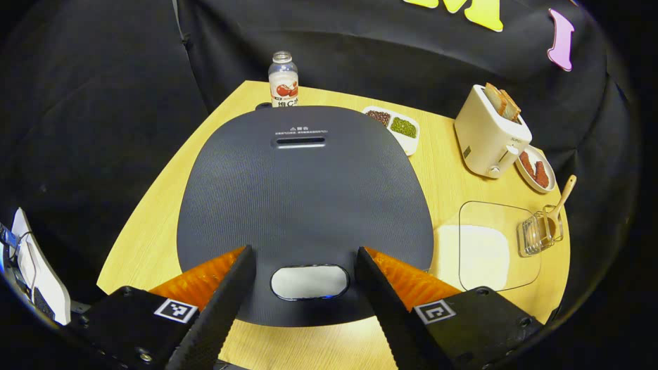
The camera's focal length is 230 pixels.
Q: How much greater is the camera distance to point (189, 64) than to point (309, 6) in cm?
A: 15.2 cm
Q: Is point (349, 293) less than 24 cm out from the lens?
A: yes
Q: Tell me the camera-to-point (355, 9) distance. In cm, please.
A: 42.5 cm
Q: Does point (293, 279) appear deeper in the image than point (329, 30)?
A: no
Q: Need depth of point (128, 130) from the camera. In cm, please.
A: 50.7 cm
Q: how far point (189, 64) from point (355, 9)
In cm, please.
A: 60.1 cm
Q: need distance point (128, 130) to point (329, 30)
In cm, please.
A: 74.4 cm
